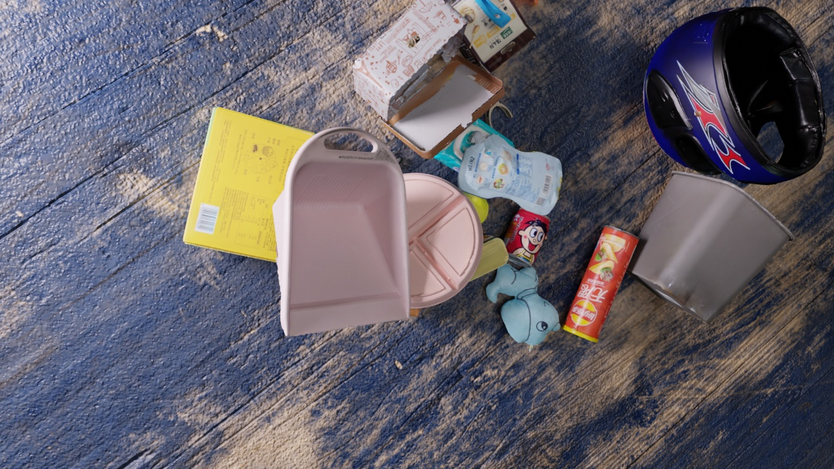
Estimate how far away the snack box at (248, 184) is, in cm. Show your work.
Edge pixels: (263, 118), (228, 252)
Real size parallel to the image plane: about 21.4 cm
Size in the image = sqrt((263 - 228)^2 + (252 - 118)^2) = 138 px
Focal length: about 600 px
Distance from the camera = focal length * real size / size in the image = 600 * 21.4 / 138 = 93.0 cm
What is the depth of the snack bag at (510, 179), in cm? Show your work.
Edge pixels: (463, 157), (560, 189)
Real size parallel to the image plane: about 17.3 cm
Size in the image = sqrt((560 - 463)^2 + (189 - 157)^2) = 102 px
Distance from the camera = focal length * real size / size in the image = 600 * 17.3 / 102 = 101.8 cm
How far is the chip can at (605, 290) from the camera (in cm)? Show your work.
Edge pixels: (622, 230), (578, 336)
Real size parallel to the image plane: about 21.8 cm
Size in the image = sqrt((622 - 578)^2 + (336 - 230)^2) = 115 px
Distance from the camera = focal length * real size / size in the image = 600 * 21.8 / 115 = 113.7 cm
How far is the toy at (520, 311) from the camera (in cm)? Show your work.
Edge pixels: (499, 267), (542, 341)
Real size parallel to the image plane: about 15.9 cm
Size in the image = sqrt((542 - 499)^2 + (341 - 267)^2) = 86 px
Distance from the camera = focal length * real size / size in the image = 600 * 15.9 / 86 = 110.9 cm
